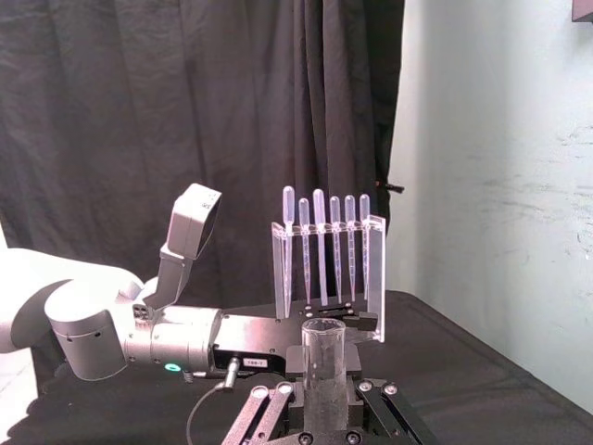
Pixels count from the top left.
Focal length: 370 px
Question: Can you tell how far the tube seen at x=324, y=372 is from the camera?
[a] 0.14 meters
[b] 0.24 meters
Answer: a

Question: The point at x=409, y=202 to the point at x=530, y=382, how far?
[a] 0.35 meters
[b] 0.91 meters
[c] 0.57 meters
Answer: b

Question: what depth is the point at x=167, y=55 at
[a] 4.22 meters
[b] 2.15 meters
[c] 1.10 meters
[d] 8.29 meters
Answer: c

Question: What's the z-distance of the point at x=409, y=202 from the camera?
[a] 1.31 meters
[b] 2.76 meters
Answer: a

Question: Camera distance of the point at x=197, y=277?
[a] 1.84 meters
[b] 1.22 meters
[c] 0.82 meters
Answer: b

